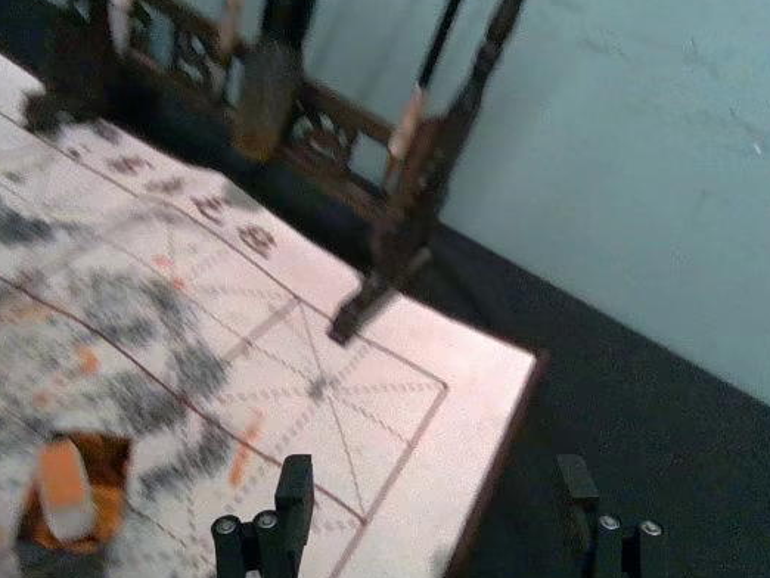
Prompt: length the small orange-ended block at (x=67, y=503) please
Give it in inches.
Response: ~1.1in.

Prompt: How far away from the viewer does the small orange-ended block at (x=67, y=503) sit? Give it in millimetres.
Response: ~159mm.

